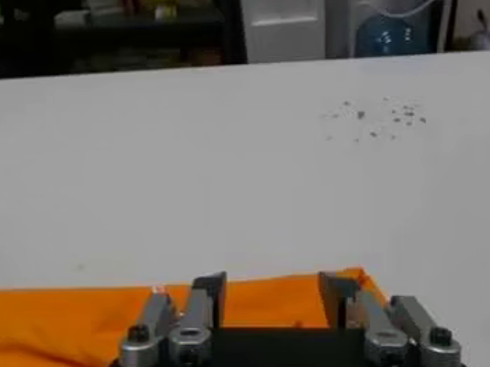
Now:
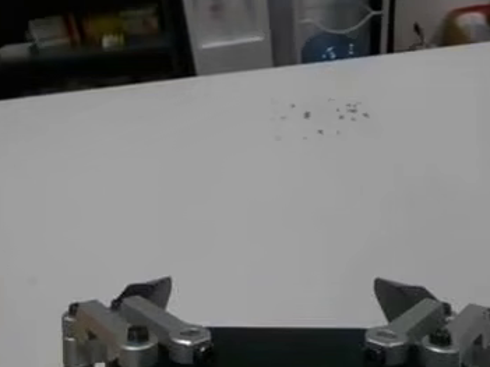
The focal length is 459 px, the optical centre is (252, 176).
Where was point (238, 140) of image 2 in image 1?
[287, 136]
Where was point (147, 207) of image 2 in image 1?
[193, 200]
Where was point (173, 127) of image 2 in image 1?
[224, 117]
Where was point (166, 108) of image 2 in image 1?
[218, 96]
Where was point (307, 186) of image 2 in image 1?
[356, 192]
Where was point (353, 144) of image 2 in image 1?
[407, 151]
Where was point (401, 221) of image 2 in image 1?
[452, 240]
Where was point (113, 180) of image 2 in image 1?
[162, 169]
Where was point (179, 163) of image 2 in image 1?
[227, 157]
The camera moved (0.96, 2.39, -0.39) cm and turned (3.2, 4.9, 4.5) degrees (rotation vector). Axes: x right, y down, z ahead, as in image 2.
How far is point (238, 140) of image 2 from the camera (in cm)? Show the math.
In image 1: (287, 136)
Lens distortion: small
With the camera's turn undone = (287, 136) rotated by (-3.2, -4.9, -4.5) degrees = (245, 161)
Parallax in y = 161 − 140 = 21 px
Pixels from centre = 161 − 176 = -15 px
Depth = (focal length × move down − pixels from centre × move ahead) ÷ parallax = (459 × 2.39 − (-15) × (-0.39)) ÷ 21 = (1097.01 − 5.85) ÷ 21 = 1091.16 ÷ 21 = 52.0 cm
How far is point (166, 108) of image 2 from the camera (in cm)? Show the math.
In image 1: (218, 96)
Lens distortion: small
With the camera's turn undone = (218, 96) rotated by (-3.2, -4.9, -4.5) degrees = (173, 126)
Parallax in y = 126 − 108 = 18 px
Pixels from centre = 126 − 176 = -50 px
Depth = (focal length × move down − pixels from centre × move ahead) ÷ parallax = (459 × 2.39 − (-50) × (-0.39)) ÷ 18 = (1097.01 − 19.5) ÷ 18 = 1077.51 ÷ 18 = 59.9 cm
